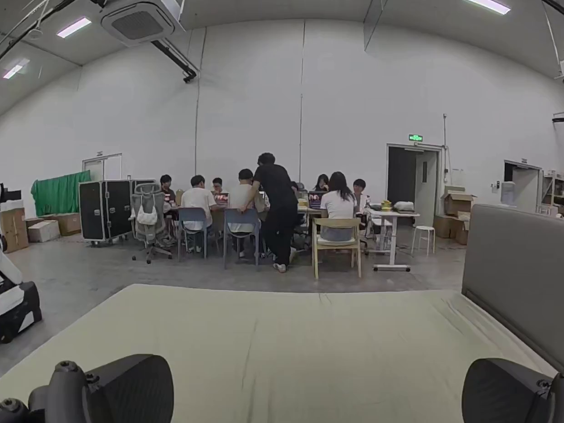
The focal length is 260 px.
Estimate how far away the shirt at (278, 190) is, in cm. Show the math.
Physical span ≈ 57.9 cm
Endpoints: (265, 165), (287, 208)
Span in pixels = sqrt((287 - 265)^2 + (208 - 165)^2) = 48 px
Depth = focal length * physical span / span in pixels = 260 * 57.9 / 48 = 313.6 cm
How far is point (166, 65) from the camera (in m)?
5.037
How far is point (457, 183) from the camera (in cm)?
608.3
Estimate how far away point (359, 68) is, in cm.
542.5
